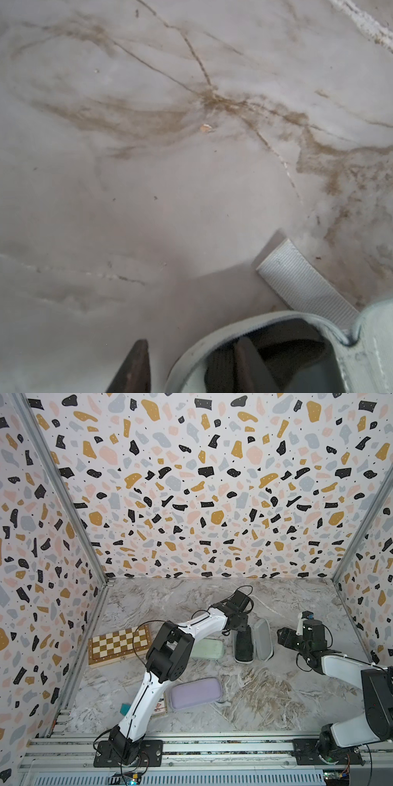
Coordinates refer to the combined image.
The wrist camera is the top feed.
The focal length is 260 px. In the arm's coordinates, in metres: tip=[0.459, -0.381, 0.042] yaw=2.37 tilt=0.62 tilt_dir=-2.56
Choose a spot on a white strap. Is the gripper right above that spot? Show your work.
White strap: pixel (302, 281)
Going straight down, the gripper lands at: (187, 329)
Gap right in the picture ≈ 0.058 m
Gap up in the picture ≈ 0.019 m
Picture right, in the arm's axes = (cos(yaw), sin(yaw)) = (cos(2.37), sin(2.37)) = (-0.717, 0.697)
Picture up, in the arm's axes = (-sin(yaw), cos(yaw)) = (-0.697, -0.717)
Move = gap right × picture right + gap up × picture up = 0.058 × (-0.717, 0.697) + 0.019 × (-0.697, -0.717) = (-0.055, 0.027) m
Target = tip + move = (0.459, -0.381) + (-0.055, 0.027) = (0.404, -0.354) m
Length of the move = √((-0.055)² + 0.027²) = 0.061 m
Lined up (within 0.02 m)? 0.061 ≥ 0.02, so no
